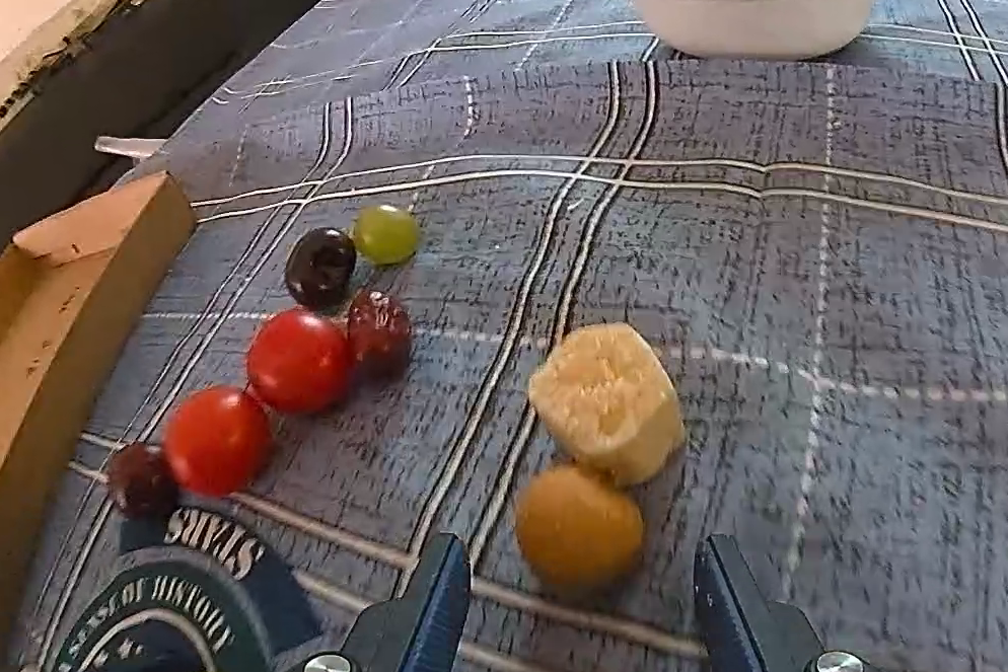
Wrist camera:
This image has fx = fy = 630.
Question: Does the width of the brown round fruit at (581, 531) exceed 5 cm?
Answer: no

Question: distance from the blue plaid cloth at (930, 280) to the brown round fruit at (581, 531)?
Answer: around 12.0 cm

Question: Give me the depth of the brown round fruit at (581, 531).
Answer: around 12.0 cm

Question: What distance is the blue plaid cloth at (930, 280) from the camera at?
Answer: around 15.5 cm

